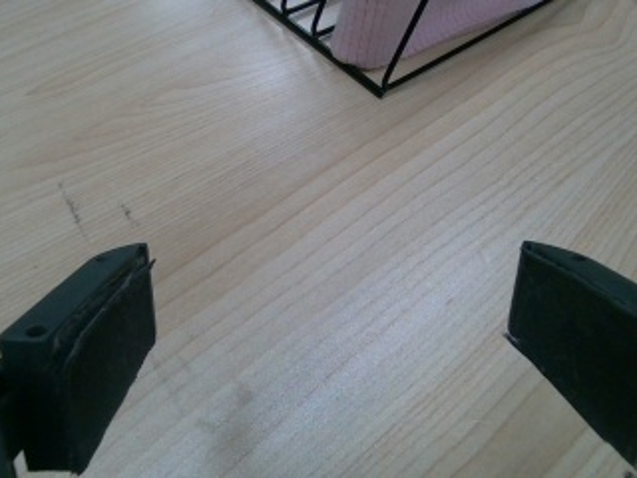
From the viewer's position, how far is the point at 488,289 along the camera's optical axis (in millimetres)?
175

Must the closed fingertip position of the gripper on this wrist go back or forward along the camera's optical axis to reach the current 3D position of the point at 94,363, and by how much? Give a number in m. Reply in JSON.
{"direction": "back", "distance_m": 0.043}

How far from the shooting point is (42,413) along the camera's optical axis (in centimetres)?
6.2

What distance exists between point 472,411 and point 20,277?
0.185 metres

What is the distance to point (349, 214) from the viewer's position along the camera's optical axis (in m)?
0.194

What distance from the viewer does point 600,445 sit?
146mm

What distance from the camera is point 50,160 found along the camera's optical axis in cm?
20.9

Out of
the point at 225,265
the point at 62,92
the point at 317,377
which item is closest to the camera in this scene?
the point at 317,377

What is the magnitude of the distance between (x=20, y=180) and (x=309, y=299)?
0.157 m

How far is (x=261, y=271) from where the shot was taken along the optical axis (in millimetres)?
177

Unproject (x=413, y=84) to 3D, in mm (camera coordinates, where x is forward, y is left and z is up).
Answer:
(243, -52, 86)

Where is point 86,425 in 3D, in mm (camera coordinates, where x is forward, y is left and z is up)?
(67, 38, -31)

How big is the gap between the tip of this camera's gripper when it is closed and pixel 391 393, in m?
0.066

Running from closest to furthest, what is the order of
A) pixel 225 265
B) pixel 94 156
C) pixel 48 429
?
pixel 48 429, pixel 225 265, pixel 94 156

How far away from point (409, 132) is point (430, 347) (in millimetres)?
112

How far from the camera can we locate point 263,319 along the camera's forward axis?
166mm

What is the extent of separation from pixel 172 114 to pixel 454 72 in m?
0.159

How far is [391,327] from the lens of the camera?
6.54 inches

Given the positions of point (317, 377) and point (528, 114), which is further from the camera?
point (528, 114)

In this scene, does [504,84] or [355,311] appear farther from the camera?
[504,84]

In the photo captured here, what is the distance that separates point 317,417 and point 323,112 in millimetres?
152

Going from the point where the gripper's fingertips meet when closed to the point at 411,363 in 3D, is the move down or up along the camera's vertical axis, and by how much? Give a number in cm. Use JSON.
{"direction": "down", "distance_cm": 3.9}

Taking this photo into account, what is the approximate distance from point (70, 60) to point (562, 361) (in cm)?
29.3

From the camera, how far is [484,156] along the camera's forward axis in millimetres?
214

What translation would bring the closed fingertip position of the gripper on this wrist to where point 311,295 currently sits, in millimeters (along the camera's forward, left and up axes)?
(59, 4, -16)

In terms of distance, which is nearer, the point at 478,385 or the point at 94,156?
the point at 478,385

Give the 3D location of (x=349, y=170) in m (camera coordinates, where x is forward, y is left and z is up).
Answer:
(0.208, -0.014, 0.033)
